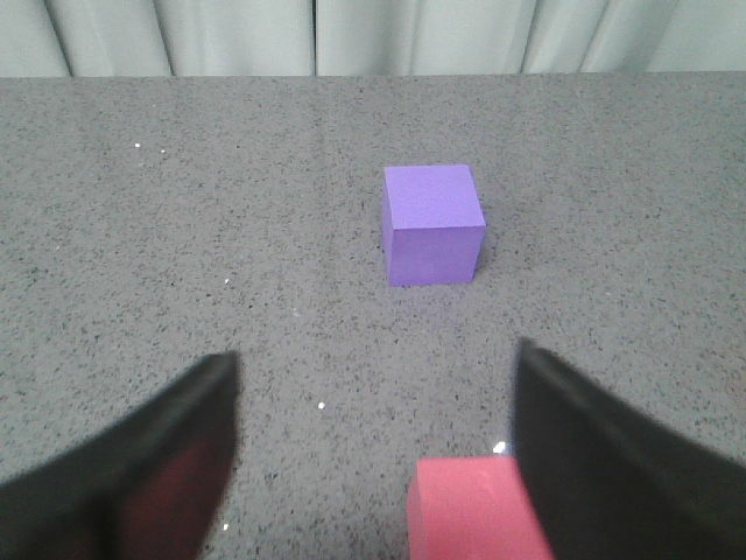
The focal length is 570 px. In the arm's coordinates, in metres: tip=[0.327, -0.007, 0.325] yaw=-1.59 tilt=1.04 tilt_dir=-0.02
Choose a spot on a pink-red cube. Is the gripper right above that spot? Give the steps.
Pink-red cube: pixel (471, 509)
Where the gripper would land: below the image
Gap right in the image: about 0.049 m
Gap up in the image: about 0.027 m
Image right, in the arm's axes = (cos(yaw), sin(yaw)) = (cos(-1.59), sin(-1.59)) = (-0.019, -1.000)
Image up, in the arm's axes = (-sin(yaw), cos(yaw)) = (1.000, -0.019)
Move = gap right * image right + gap up * image up = 0.049 * (-0.019, -1.000) + 0.027 * (1.000, -0.019) = (0.026, -0.050) m
Target = tip + move = (0.327, -0.007) + (0.026, -0.050) = (0.353, -0.057) m
Distance to move = sqrt(0.026^2 + (-0.050)^2) = 0.056 m
Lined up (within 0.02 m)? 0.056 >= 0.02, so no
